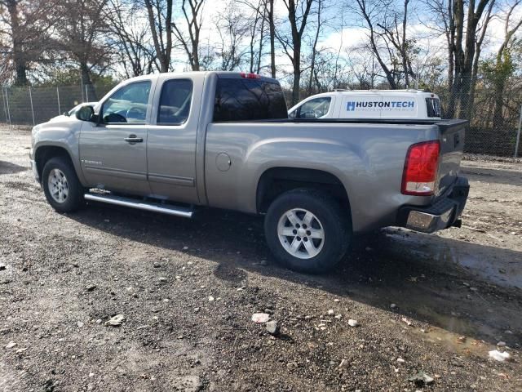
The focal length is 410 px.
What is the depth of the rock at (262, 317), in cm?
333.0
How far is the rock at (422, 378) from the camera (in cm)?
262.9
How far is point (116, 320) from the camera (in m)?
3.262
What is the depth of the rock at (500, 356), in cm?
292.2
